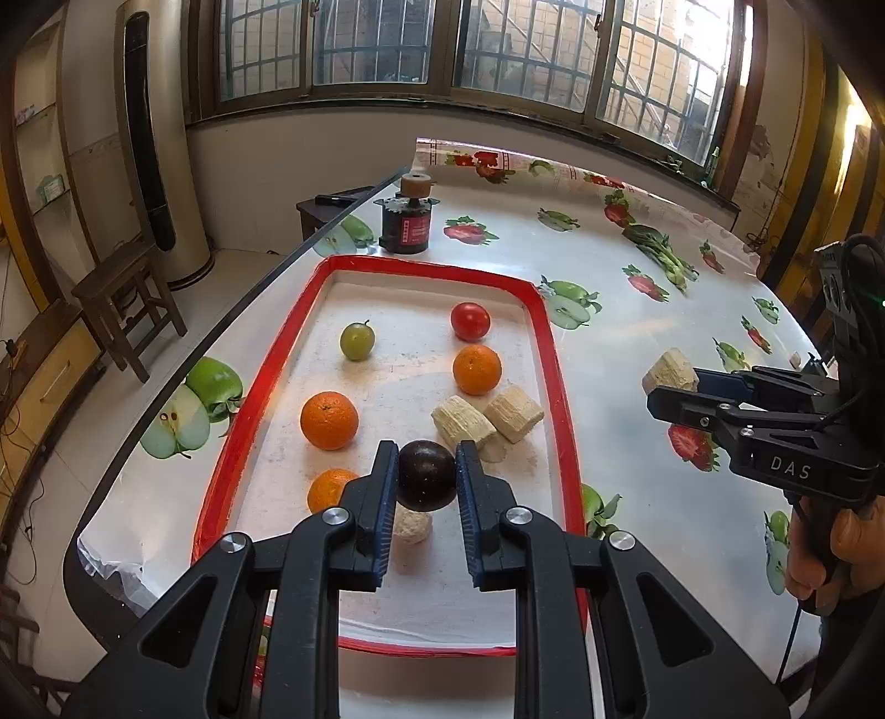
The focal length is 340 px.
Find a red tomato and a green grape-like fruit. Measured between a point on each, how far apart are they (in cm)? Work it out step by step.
Red tomato: at (469, 321), depth: about 27.1 cm
Green grape-like fruit: at (357, 340), depth: about 25.0 cm
Gap across the image: about 8.8 cm
Depth gap = 27.1 - 25.0 = 2.1 cm
Straight-line distance = sqrt(gap across the image^2 + depth gap^2) = sqrt(8.8^2 + 2.1^2) = 9.0 cm
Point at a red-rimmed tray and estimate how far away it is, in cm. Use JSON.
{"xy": [547, 346], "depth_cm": 26.3}
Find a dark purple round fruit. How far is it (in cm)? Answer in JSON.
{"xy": [426, 483], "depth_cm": 10.8}
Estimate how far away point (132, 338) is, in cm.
119.8
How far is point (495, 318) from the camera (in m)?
0.312
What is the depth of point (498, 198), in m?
0.555
